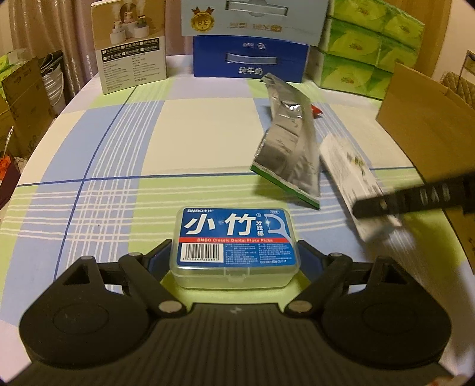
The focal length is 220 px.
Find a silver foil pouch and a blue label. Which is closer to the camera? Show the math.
Silver foil pouch: at (287, 160), depth: about 20.4 cm
Blue label: at (215, 237), depth: about 13.4 cm
Depths: 13.4 < 20.4
Closer to the camera: blue label
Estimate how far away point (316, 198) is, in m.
0.212
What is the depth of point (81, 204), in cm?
18.9
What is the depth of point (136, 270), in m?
0.080
